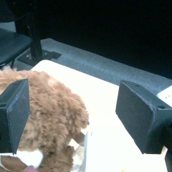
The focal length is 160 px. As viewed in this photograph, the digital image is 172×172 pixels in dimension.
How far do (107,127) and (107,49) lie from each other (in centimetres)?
115.6

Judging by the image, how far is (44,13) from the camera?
5.083ft

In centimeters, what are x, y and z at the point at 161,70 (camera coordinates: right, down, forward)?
(61.1, -12.7, 139.9)

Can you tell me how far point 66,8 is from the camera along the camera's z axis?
4.622 feet

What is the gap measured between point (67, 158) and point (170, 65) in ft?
4.43

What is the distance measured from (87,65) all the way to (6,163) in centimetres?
138.2

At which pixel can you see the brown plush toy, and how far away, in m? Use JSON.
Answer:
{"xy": [54, 107], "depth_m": 0.171}

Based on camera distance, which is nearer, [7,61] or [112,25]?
[7,61]

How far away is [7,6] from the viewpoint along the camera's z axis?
78.2cm

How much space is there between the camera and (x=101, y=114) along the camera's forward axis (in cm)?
45.8

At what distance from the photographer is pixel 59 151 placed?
19.6 cm

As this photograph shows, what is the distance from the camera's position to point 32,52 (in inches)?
57.52

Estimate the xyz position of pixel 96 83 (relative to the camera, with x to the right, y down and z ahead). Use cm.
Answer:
(3.3, -0.9, 54.7)

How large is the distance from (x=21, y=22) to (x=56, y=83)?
3.584 feet

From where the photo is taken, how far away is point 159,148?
8.2cm

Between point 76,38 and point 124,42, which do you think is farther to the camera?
point 76,38

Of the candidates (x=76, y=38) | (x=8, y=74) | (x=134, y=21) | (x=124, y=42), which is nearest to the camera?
(x=8, y=74)

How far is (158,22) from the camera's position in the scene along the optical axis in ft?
3.86
